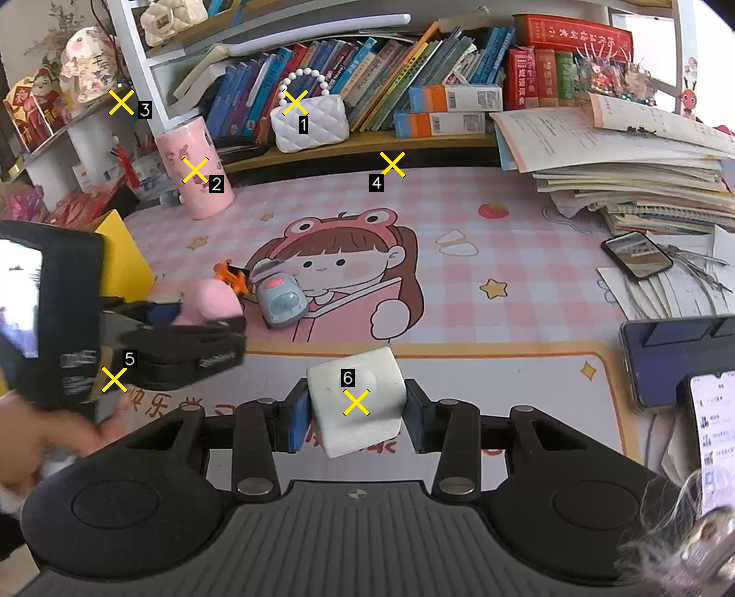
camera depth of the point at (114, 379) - 137 millimeters
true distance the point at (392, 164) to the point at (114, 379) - 517 millimeters
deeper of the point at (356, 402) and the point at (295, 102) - The point at (295, 102)
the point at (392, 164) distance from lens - 537 millimeters
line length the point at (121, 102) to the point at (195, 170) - 708 millimeters
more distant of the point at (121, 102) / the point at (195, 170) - The point at (121, 102)
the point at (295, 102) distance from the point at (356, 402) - 536 millimeters
